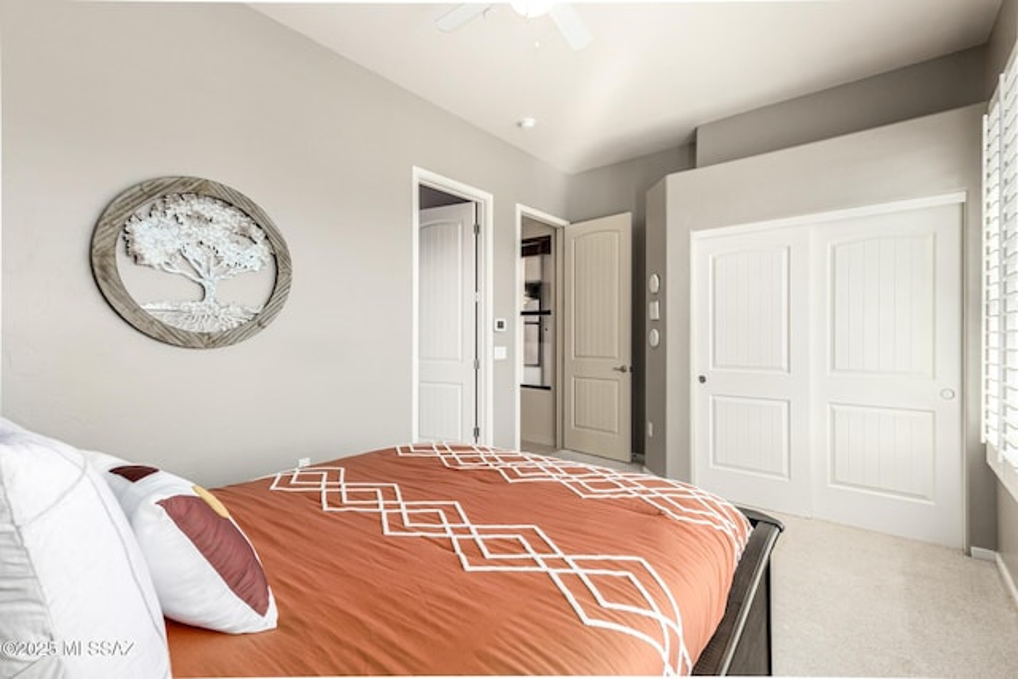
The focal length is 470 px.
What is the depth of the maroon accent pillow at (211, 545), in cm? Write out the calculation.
Endpoints: (170, 497), (267, 612)
Real span ~ 26.7 cm
Span in the image = sqrt((267 - 170)**2 + (612 - 497)**2) = 150 px
Depth = focal length * real span / span in the image = 470 * 26.7 / 150 = 83.7 cm
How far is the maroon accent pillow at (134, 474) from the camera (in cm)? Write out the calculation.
Endpoints: (109, 470), (159, 470)
Real span ~ 9.5 cm
Span in the image = 159 - 109 = 50 px
Depth = focal length * real span / span in the image = 470 * 9.5 / 50 = 89.3 cm
